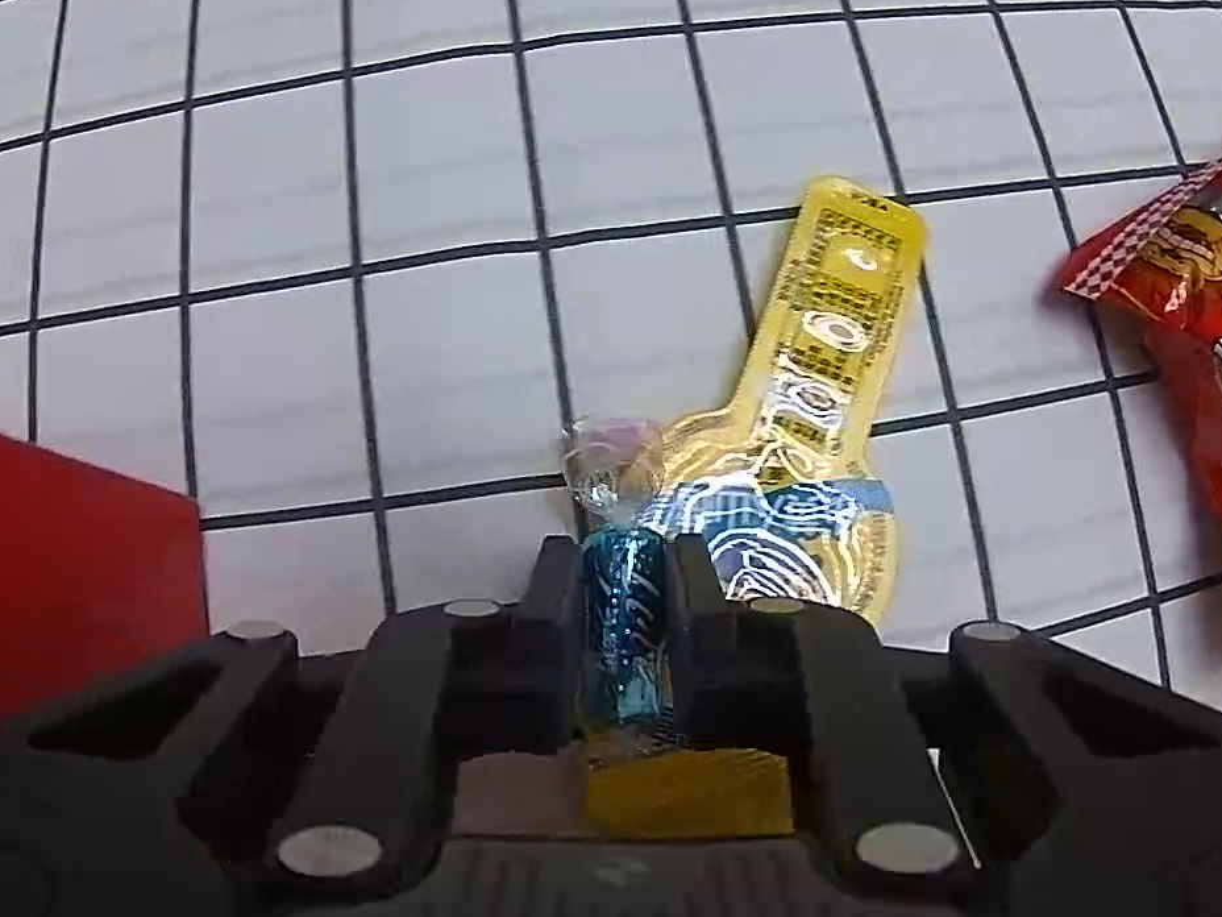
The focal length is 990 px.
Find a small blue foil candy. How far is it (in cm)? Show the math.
Location: (619, 563)
Edges: (620, 528), (626, 724)
Apparent span = √((626 - 620)² + (724 - 528)²) = 196 px
Physical span ≈ 2.9 cm
Distance from the camera = focal length × physical span / apparent span = 990 × 2.9 / 196 = 14.6 cm
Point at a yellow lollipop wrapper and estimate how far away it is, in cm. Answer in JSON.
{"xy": [773, 480], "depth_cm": 15.2}
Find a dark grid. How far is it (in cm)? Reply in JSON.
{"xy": [407, 532], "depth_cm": 15.9}
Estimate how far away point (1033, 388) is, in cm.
17.0
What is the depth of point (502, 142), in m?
0.180
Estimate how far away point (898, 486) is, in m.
0.164
